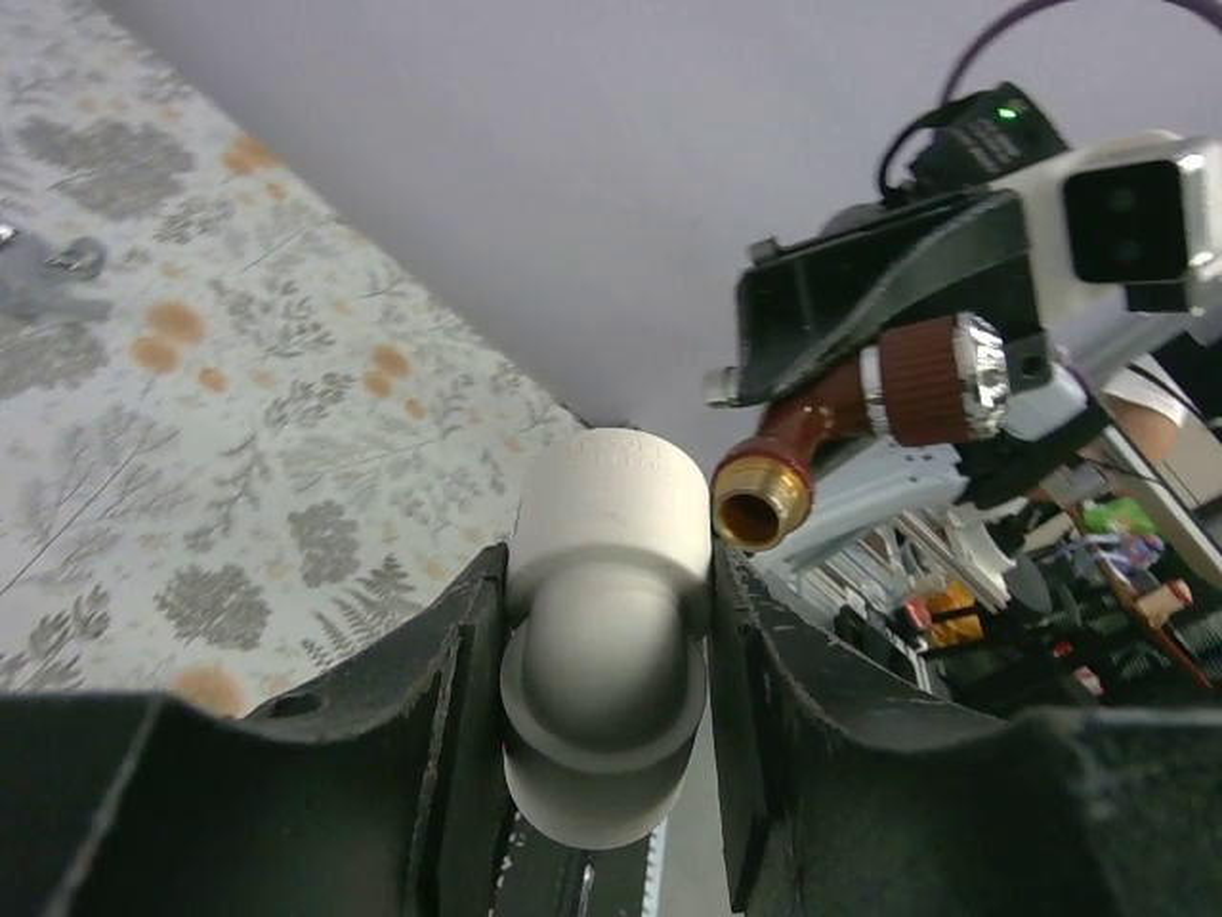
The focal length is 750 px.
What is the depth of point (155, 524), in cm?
44.3
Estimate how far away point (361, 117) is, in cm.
76.6
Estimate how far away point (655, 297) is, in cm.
83.2
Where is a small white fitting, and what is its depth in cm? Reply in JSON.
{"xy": [613, 535], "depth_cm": 11.9}
